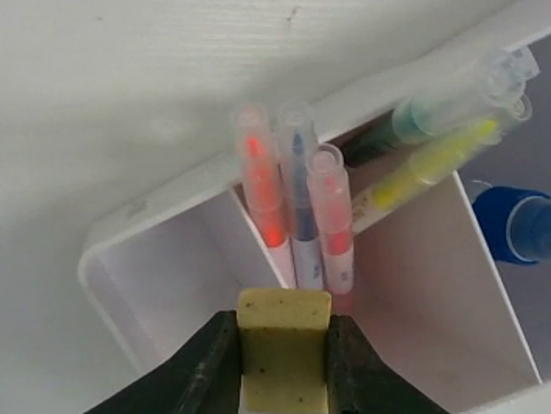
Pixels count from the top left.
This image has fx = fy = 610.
(1) What's the z-distance of the spot at x=287, y=335 from the camera? A rough figure will do. Say it as you would aloud.
Solution: Thirteen centimetres
(2) Estimate the distance between the camera and the spot at x=89, y=56. A rough figure will do. Say it as you would aloud.
Solution: Twenty-four centimetres
(3) What's the distance from my viewpoint to the spot at x=400, y=187? A rough figure will do. Say it as you would aloud.
Solution: Sixteen centimetres
(4) Verify: the spot at x=308, y=274 has smaller depth from the camera than the spot at x=416, y=313.
Solution: Yes
